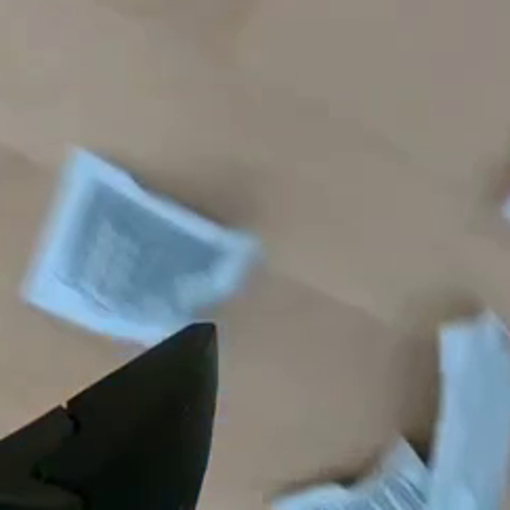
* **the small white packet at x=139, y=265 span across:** 5 cm
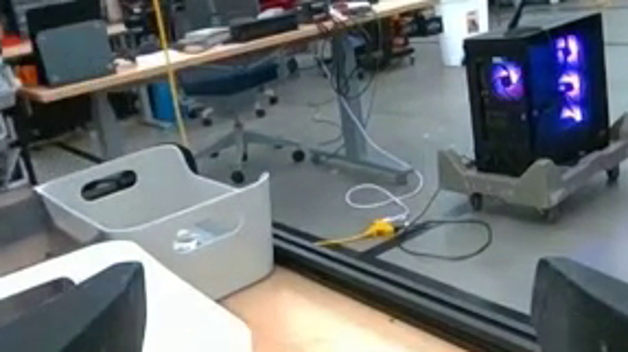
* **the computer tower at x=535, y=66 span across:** 52 cm
